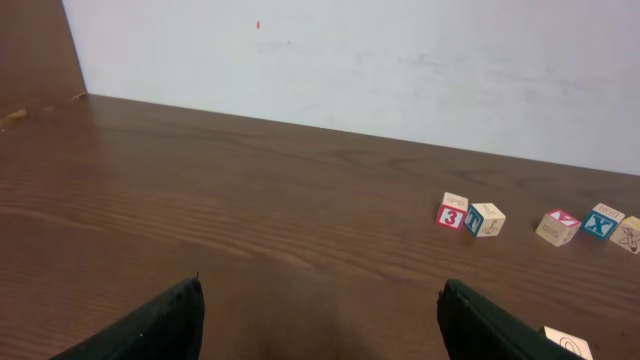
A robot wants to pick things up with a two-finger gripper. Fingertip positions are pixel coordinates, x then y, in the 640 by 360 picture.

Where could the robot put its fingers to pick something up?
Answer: [[531, 216], [584, 250]]

